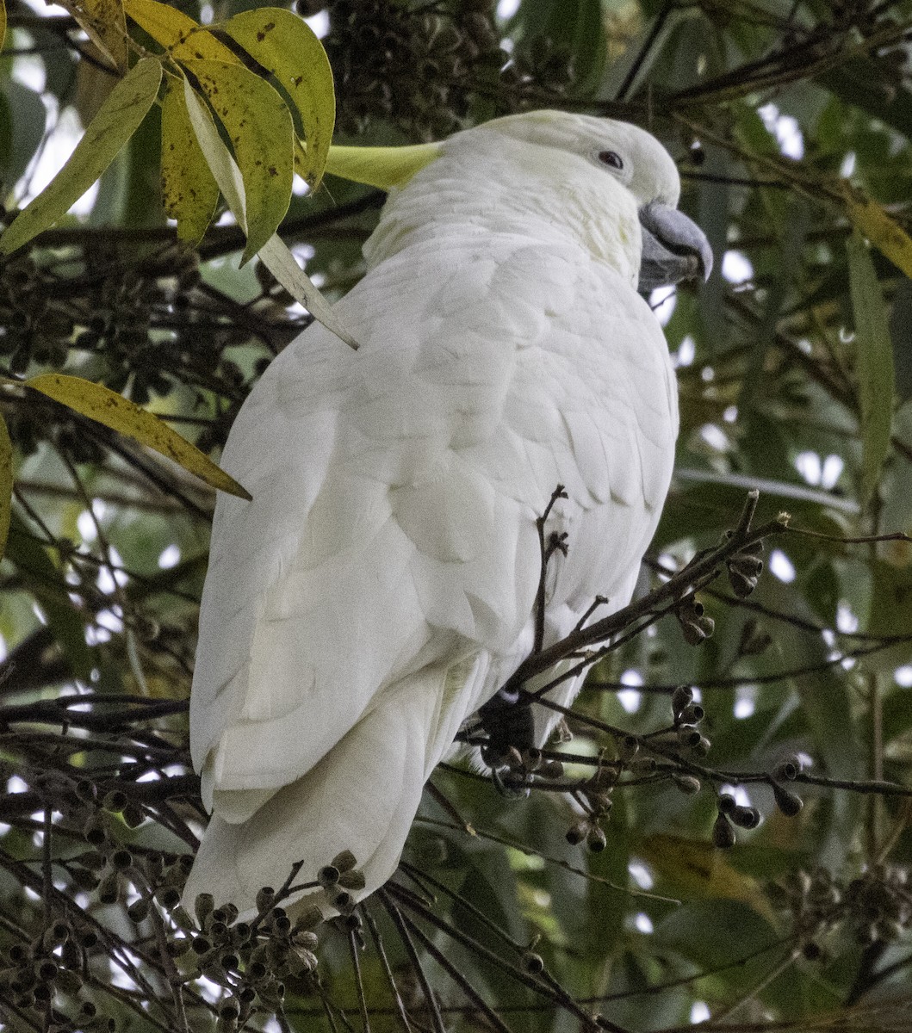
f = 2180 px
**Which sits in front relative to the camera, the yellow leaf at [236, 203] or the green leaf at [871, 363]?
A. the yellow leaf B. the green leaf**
A.

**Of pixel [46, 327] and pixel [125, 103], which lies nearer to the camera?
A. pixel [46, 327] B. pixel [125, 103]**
B.

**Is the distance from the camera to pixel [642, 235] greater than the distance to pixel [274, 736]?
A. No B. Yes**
B.

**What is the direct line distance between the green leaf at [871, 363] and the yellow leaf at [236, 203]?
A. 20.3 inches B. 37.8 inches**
A.

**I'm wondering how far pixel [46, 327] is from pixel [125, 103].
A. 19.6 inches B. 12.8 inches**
B.

